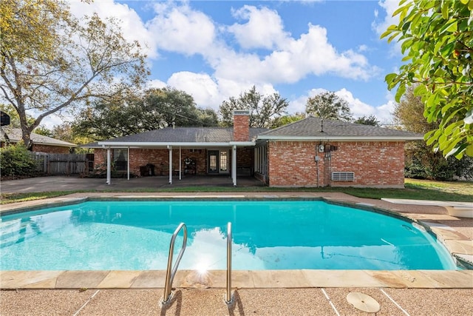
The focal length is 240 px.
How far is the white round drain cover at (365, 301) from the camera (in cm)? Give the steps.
Edges: (346, 296), (380, 308)
Physical size ≈ 39.8 cm
Size in the image = √((380 - 346)² + (308 - 296)²) = 36 px
Depth = focal length × physical size / size in the image = 240 × 39.8 / 36 = 265.3 cm
